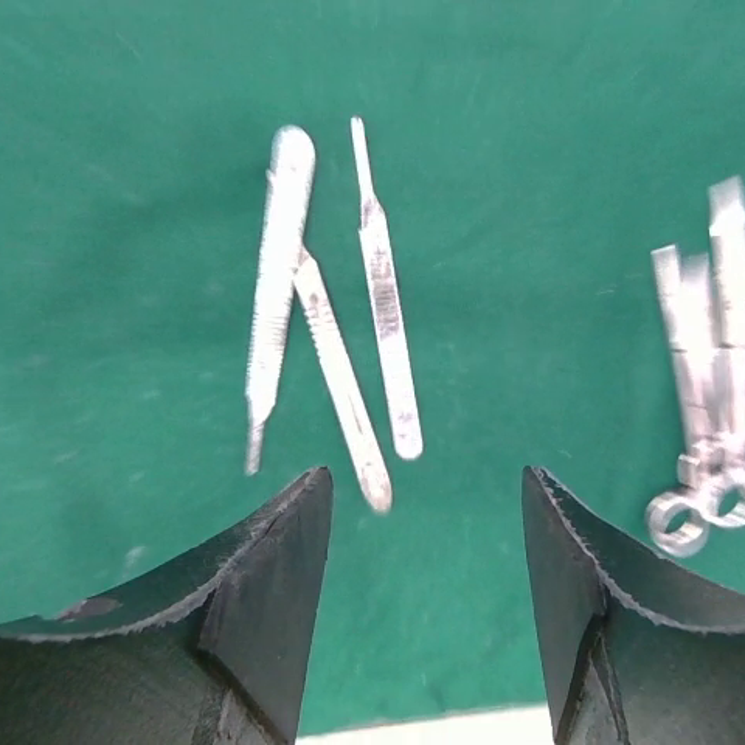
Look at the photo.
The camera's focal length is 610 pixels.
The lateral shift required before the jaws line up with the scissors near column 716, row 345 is 11.3 cm to the right.
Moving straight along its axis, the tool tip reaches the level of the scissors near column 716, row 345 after 9.3 cm.
